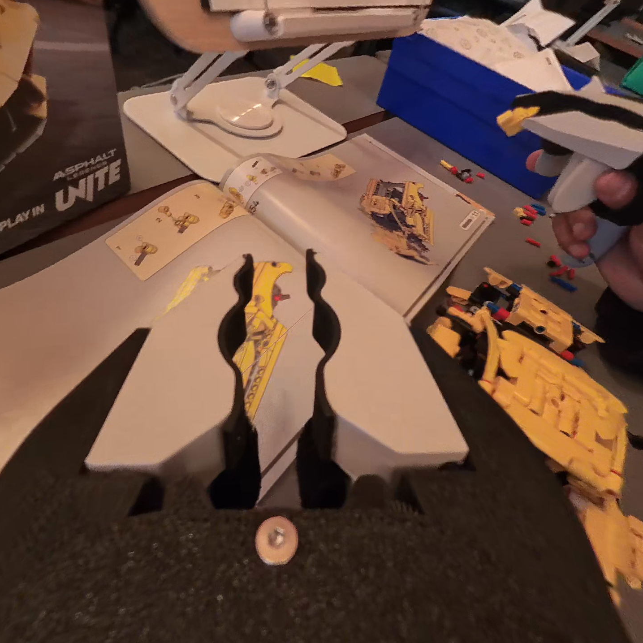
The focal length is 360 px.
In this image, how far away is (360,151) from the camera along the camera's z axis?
427mm

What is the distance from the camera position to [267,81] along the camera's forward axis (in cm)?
41.5

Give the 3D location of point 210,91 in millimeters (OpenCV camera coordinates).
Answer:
(-135, -278, 397)

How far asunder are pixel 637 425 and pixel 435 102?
418 mm

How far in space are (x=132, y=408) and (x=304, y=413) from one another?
14.7cm

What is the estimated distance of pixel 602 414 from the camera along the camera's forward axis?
205mm

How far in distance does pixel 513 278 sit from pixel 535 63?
322 mm

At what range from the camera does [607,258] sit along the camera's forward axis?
31.5 centimetres

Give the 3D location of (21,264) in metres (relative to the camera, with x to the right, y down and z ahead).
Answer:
(-0.197, -0.038, 0.213)

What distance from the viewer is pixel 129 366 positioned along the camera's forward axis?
0.260ft

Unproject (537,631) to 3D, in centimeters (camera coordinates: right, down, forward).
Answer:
(2.4, 3.6, 4.9)

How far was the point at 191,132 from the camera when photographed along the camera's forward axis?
0.343 metres

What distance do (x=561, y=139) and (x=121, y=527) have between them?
0.282m

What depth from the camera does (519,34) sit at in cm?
53.7

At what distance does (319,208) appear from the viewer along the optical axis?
0.286 meters

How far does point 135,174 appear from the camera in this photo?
11.46 inches
